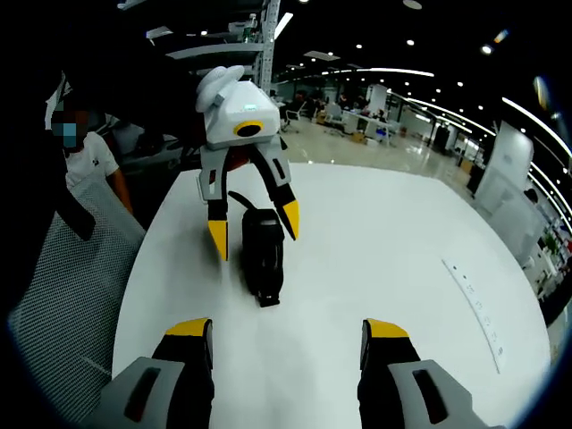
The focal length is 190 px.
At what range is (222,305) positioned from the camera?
20.2 centimetres

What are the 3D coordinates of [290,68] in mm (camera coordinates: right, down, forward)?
(63, -4429, 3945)

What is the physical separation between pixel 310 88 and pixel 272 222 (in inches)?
226.45

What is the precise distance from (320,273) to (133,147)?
1.19m

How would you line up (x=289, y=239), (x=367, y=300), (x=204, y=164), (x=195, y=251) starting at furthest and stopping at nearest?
(x=289, y=239)
(x=195, y=251)
(x=367, y=300)
(x=204, y=164)

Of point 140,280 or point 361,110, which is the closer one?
point 140,280

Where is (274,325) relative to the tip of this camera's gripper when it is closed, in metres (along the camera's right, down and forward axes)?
(-0.019, 0.050, 0.066)

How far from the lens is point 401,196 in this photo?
464mm

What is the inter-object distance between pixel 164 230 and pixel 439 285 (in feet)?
1.61

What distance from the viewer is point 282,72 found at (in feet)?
13.12

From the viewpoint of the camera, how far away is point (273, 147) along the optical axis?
0.21 m

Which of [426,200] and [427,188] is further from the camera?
[427,188]

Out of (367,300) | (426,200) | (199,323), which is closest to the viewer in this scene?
(199,323)

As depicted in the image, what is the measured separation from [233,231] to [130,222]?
0.22 metres

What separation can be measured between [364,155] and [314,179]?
121.13 inches

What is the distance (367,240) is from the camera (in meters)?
0.31

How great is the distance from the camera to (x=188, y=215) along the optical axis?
0.32 m

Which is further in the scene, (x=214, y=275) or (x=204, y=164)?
(x=214, y=275)

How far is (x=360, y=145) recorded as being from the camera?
350.6 centimetres

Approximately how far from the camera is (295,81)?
4.19 meters

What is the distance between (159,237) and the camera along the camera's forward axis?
0.27m

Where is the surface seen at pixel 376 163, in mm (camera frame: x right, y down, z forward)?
(1508, -1070, 2834)

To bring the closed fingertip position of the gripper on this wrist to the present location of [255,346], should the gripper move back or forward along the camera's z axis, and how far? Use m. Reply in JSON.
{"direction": "forward", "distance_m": 0.045}

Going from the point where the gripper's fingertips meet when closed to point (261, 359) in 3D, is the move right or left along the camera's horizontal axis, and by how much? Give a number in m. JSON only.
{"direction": "left", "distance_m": 0.031}

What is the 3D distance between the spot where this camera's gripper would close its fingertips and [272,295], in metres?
0.09

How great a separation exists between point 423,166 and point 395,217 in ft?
13.25

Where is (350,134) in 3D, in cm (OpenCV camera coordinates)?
(147.2, -214.2, 388.1)
